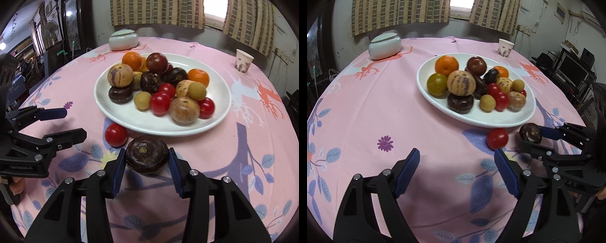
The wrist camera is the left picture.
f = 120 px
[INFO] the flat dark-brown round fruit at (146, 154) range from camera: 0.108 m.
[INFO] the pink leaf-printed tablecloth at (243, 159) range from camera: 0.121 m.
[INFO] the surface at (115, 106) range from camera: 0.184 m.
[INFO] the surface at (90, 73) range from camera: 0.289 m.
[INFO] the surface at (80, 156) range from camera: 0.138 m.
[INFO] the surface at (166, 60) range from camera: 0.176 m.
[INFO] the surface at (215, 178) depth value: 0.113 m.
